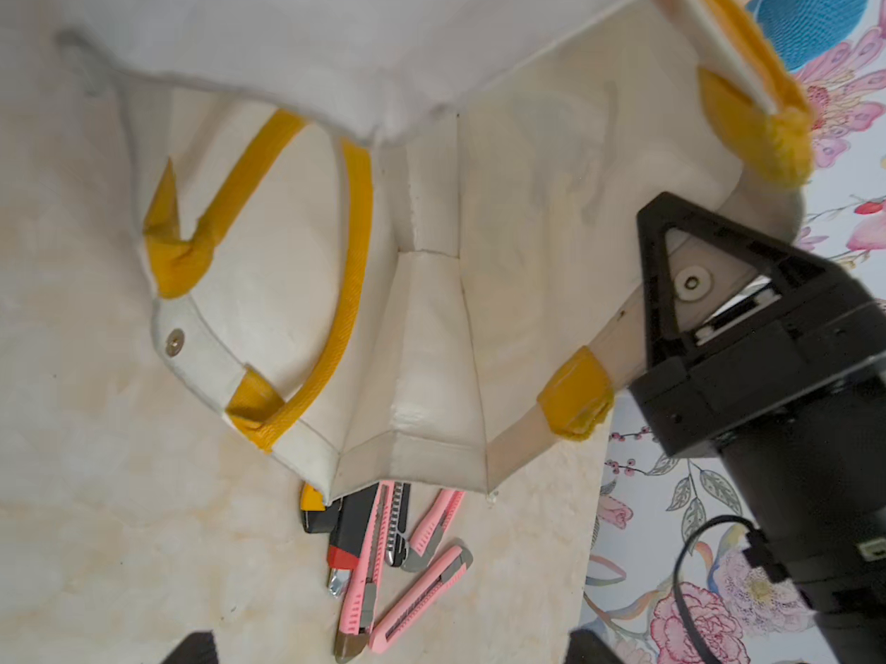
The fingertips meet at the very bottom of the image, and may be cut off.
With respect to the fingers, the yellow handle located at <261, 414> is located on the left.
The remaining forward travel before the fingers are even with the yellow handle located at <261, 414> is 14 cm.
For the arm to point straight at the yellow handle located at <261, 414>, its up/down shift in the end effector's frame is 3 cm down.
